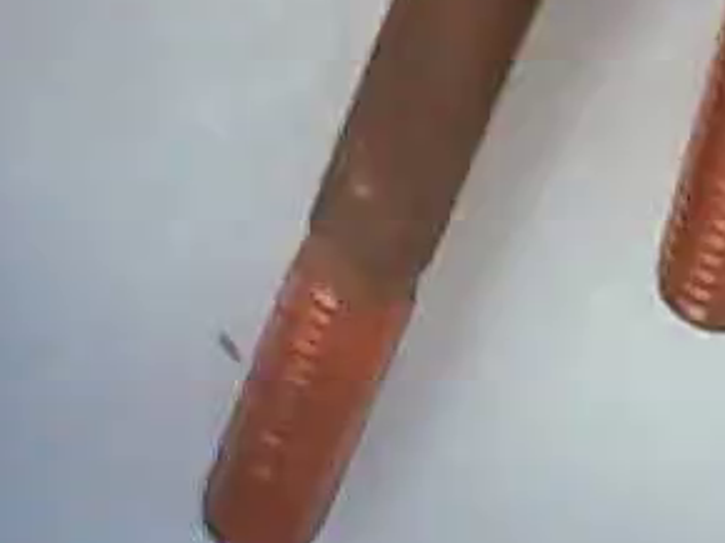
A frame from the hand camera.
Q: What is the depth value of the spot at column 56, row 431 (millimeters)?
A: 160
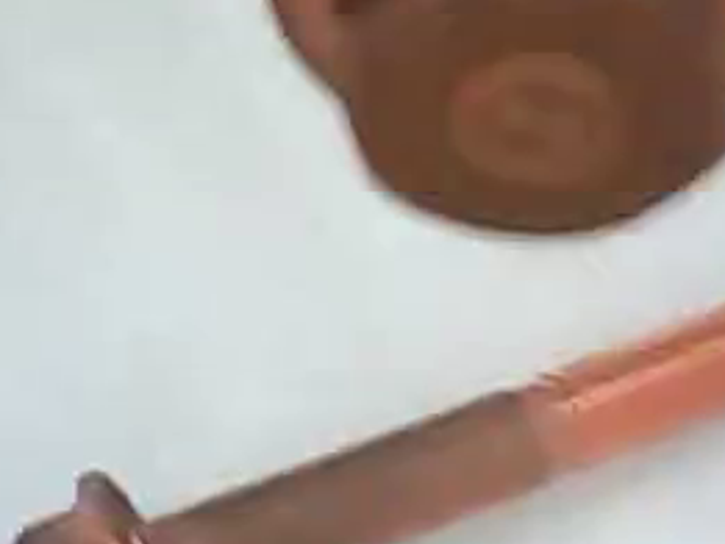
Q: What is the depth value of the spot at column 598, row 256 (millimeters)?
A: 248
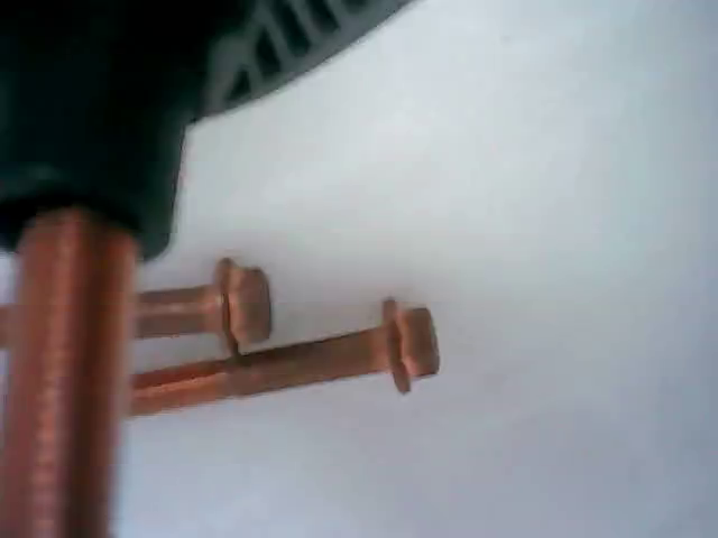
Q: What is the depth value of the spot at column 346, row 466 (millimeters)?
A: 189
